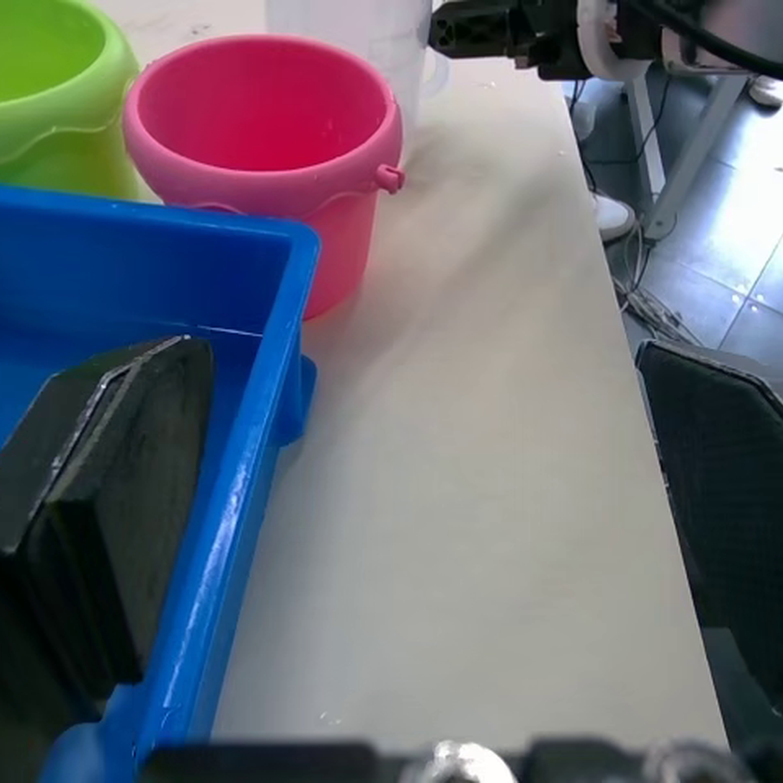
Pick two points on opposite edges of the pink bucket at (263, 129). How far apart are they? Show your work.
Physical span: about 11.4 cm
Opposite edges: (171, 54), (373, 220)
Span in pixels = sqrt((373 - 171)^2 + (220 - 54)^2) = 261 px
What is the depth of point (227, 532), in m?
0.170
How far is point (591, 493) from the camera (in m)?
0.279
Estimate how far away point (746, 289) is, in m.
1.427
